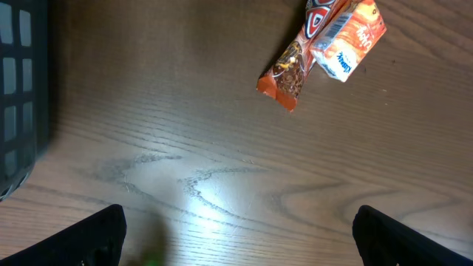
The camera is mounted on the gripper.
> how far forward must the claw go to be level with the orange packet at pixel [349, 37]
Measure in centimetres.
18.0 cm
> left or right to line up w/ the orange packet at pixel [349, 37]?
Right
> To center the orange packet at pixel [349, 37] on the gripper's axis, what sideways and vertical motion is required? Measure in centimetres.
Right by 10.9 cm and up by 5.4 cm
